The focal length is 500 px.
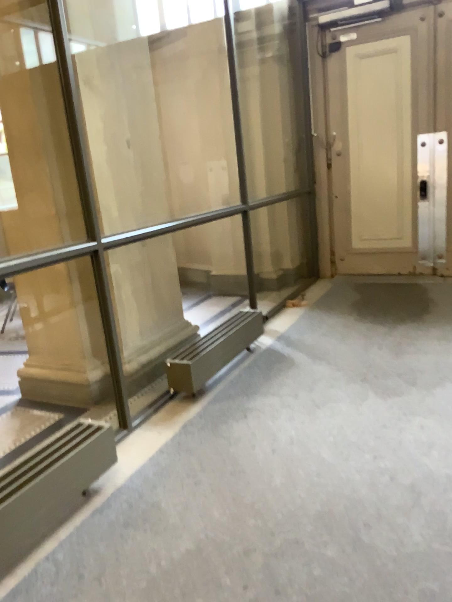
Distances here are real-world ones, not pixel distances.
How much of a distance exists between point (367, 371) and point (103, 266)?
195 cm

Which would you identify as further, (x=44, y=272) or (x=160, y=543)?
(x=44, y=272)

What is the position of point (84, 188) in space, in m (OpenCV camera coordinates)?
(-0.82, -0.64, 2.87)

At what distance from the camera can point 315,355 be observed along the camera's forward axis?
12.8ft

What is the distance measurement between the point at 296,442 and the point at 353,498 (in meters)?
0.53

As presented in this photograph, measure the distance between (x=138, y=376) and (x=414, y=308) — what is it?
280 cm

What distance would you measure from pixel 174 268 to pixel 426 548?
113 inches

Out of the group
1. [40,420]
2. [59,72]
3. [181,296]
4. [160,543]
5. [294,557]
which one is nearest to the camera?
[294,557]

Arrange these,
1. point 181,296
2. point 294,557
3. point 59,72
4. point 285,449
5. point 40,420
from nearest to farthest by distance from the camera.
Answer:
point 294,557
point 285,449
point 59,72
point 40,420
point 181,296

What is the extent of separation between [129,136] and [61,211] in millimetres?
769

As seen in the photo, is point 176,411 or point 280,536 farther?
point 176,411

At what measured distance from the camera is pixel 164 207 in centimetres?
399

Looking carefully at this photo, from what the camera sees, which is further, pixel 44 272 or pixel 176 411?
pixel 44 272

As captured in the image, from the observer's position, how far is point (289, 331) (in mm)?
4500

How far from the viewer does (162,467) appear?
101 inches

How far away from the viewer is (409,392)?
10.2 feet

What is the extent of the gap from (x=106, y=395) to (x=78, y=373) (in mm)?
267

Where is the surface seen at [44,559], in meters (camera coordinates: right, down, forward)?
(-0.74, 1.06, 2.02)

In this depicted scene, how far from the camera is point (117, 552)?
6.59 feet

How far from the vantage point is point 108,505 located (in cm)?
231

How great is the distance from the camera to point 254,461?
2539 mm

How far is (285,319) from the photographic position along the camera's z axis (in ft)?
15.9

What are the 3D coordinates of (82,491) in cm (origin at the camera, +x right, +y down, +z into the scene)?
(-68, 91, 234)
